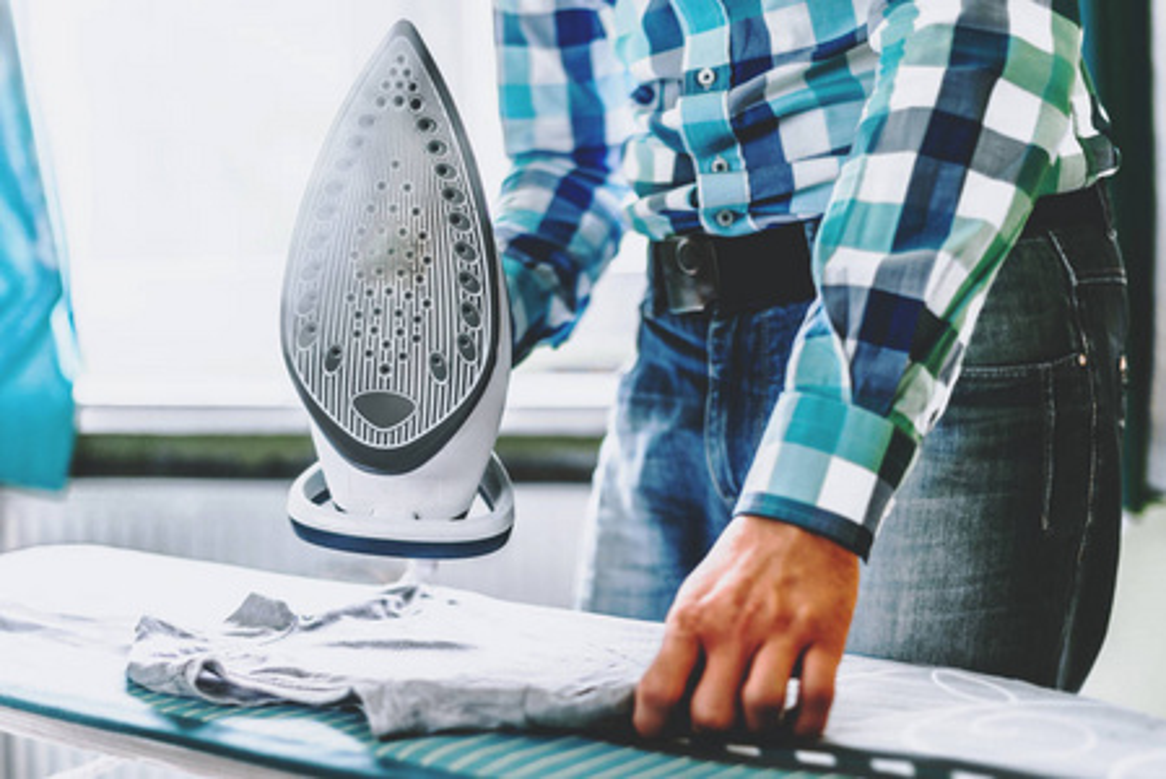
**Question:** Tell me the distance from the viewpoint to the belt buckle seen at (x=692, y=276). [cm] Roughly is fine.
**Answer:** 135 cm.

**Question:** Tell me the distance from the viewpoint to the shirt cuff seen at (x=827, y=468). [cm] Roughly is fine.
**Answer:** 104 cm.

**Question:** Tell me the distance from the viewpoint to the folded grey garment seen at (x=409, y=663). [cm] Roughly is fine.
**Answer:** 115 cm.

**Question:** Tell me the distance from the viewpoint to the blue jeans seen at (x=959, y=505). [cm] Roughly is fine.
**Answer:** 122 cm.

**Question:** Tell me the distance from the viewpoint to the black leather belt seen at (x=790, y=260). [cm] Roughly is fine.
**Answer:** 130 cm.

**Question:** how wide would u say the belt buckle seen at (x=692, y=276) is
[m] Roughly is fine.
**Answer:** 0.04 m.

